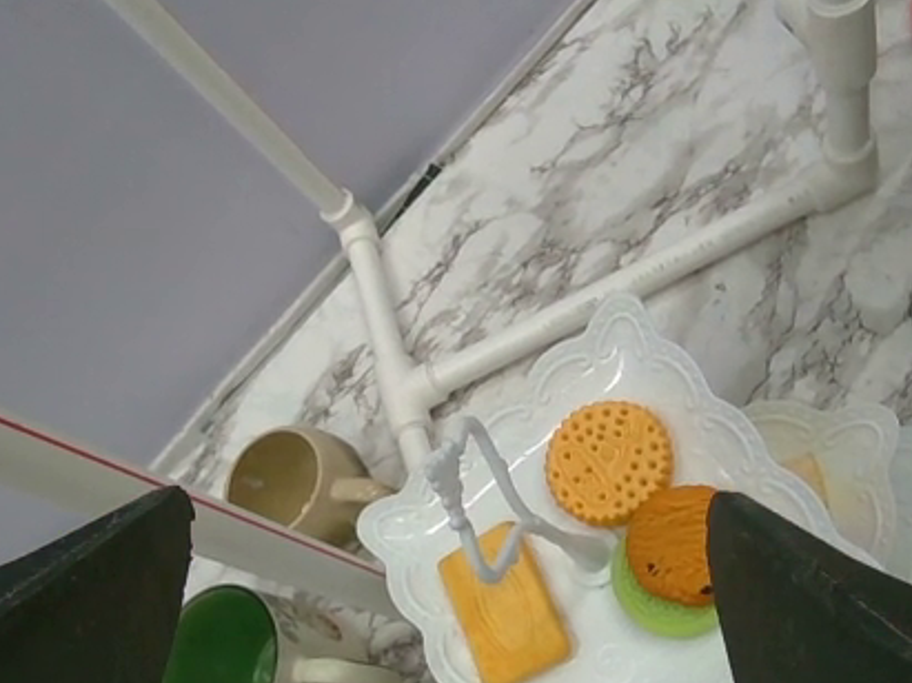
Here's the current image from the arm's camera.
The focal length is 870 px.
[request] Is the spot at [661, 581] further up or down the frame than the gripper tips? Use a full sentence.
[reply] The spot at [661, 581] is further down in the frame.
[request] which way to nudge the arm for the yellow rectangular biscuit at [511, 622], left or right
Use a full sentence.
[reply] To bring the tool in line with the yellow rectangular biscuit at [511, 622], nudge it right.
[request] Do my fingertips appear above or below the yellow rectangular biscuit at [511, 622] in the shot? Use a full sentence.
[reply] In the shot, the fingertips are above the yellow rectangular biscuit at [511, 622].
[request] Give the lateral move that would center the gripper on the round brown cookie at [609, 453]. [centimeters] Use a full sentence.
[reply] The arm's lateral step to align the jaws with the round brown cookie at [609, 453] is 5.2 cm right.
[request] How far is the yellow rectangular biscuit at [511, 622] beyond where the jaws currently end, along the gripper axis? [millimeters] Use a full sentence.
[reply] Counting only the direction the gripper points, the yellow rectangular biscuit at [511, 622] is ahead of the jaw tips by 61 mm.
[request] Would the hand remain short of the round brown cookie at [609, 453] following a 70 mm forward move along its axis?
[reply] Yep
